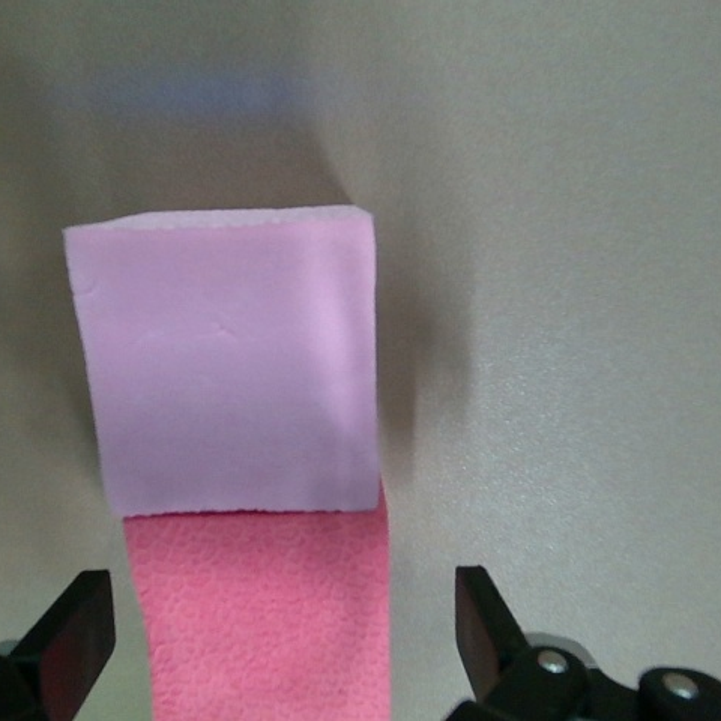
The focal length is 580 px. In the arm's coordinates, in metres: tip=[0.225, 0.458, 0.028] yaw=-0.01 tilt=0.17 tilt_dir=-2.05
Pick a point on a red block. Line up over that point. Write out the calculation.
Red block: pixel (262, 616)
Spot straight below the gripper: (284, 574)
Gap right in the image ≈ -0.002 m
Gap up in the image ≈ 0.009 m, ignoring height (the point only appears below the landing spot because of the viewpoint)
Image right, in the arm's axes = (cos(yaw), sin(yaw)) = (cos(-0.01), sin(-0.01)) = (1.000, -0.010)
Image up, in the arm's axes = (-sin(yaw), cos(yaw)) = (0.010, 1.000)
Move = gap right × image right + gap up × image up = -0.002 × (1.000, -0.010) + 0.009 × (0.010, 1.000) = (-0.002, 0.009) m
Goal = tip + move = (0.225, 0.458) + (-0.002, 0.009) = (0.223, 0.467) m
Distance to move = √((-0.002)² + 0.009²) = 0.009 m
Lined up before the move (within 0.02 m)? 0.009 < 0.02, so yes
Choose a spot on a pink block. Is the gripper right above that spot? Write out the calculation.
Pink block: pixel (223, 362)
Spot straight below the gripper: (284, 574)
Gap right in the image ≈ -0.008 m
Gap up in the image ≈ 0.070 m
Image right, in the arm's axes = (cos(yaw), sin(yaw)) = (cos(-0.01), sin(-0.01)) = (1.000, -0.010)
Image up, in the arm's axes = (-sin(yaw), cos(yaw)) = (0.010, 1.000)
Move = gap right × image right + gap up × image up = -0.008 × (1.000, -0.010) + 0.070 × (0.010, 1.000) = (-0.007, 0.070) m
Goal = tip + move = (0.225, 0.458) + (-0.007, 0.070) = (0.218, 0.528) m
Distance to move = √((-0.007)² + 0.070²) = 0.070 m
Lined up (within 0.02 m)? 0.070 ≥ 0.02, so no
